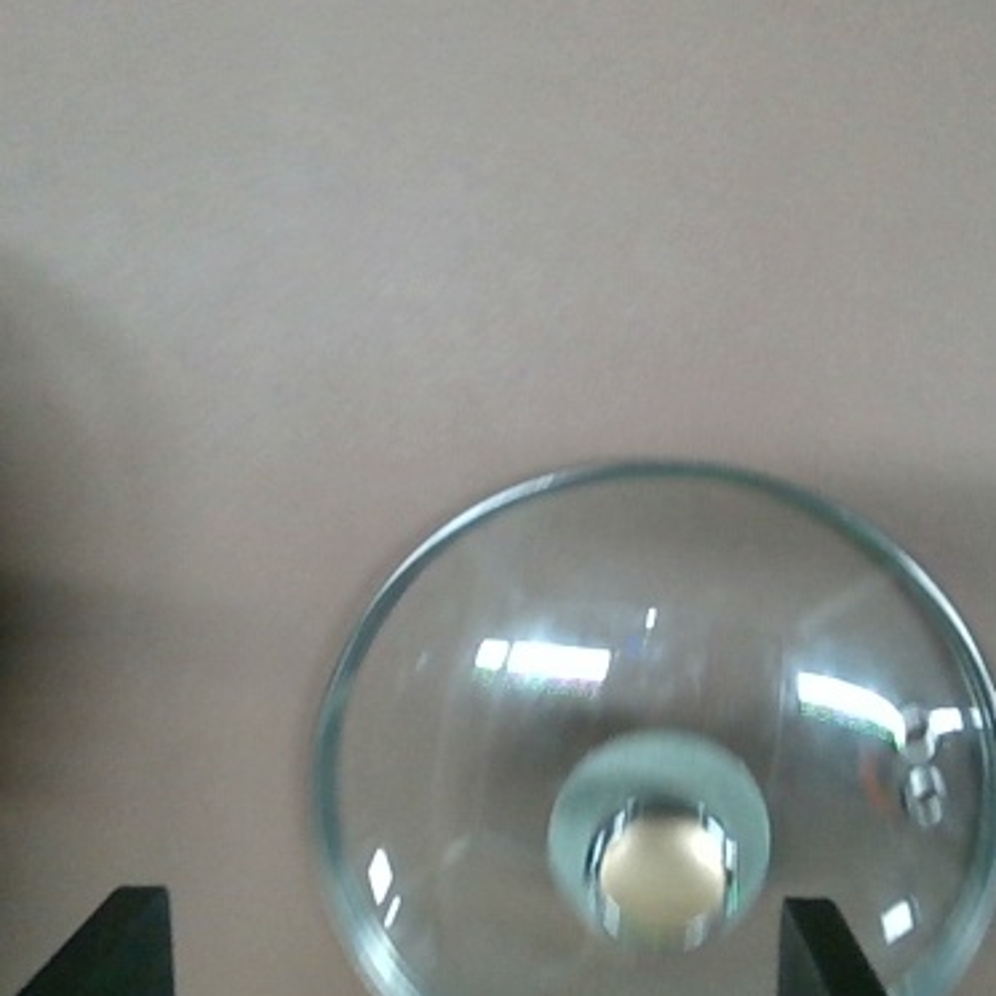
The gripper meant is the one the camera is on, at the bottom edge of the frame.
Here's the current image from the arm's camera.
Query: In the direction the gripper is pointing, how far off is the lid located at (666, 786)? Answer in centimetres.
Result: 15.3
Query: Relative to my fingertips, how far to the side is the lid located at (666, 786)? Answer in centimetres. Use signs: + is right.
Result: 4.8
